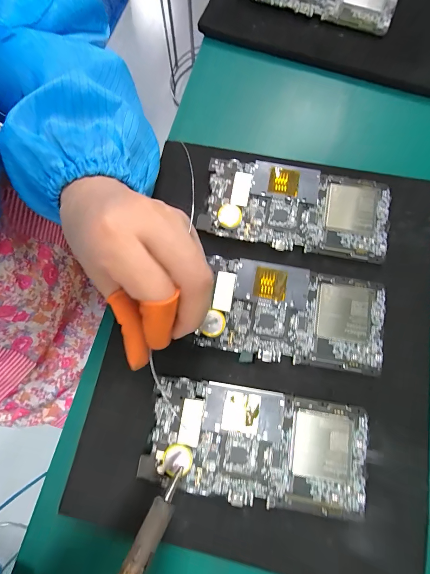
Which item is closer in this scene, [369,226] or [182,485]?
[182,485]

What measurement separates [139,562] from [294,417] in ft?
0.401

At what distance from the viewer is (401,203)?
0.766 ft

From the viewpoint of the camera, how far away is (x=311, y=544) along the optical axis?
187mm

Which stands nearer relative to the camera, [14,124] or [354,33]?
[14,124]

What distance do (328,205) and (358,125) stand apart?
0.172 m

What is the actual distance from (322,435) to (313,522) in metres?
0.057

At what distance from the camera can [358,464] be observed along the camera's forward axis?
0.634 feet

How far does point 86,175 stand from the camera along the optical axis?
18.1cm

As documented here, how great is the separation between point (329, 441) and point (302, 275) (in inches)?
4.71

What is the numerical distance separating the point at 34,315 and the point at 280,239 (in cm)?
26.5

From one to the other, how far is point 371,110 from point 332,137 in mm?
65

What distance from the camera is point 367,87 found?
0.896 feet

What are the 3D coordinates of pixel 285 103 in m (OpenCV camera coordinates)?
(0.086, -0.225, 0.340)

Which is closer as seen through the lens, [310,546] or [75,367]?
[310,546]

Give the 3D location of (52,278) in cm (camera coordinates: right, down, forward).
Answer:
(-17.6, -1.0, 30.0)

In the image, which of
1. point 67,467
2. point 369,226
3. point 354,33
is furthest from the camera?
point 354,33

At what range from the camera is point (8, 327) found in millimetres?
289

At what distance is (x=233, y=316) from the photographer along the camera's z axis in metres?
0.217

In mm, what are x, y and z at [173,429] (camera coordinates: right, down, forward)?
(-30, 103, 200)

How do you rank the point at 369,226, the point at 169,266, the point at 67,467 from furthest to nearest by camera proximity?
1. the point at 369,226
2. the point at 67,467
3. the point at 169,266

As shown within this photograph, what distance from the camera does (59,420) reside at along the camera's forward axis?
384mm

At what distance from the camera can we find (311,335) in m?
0.213
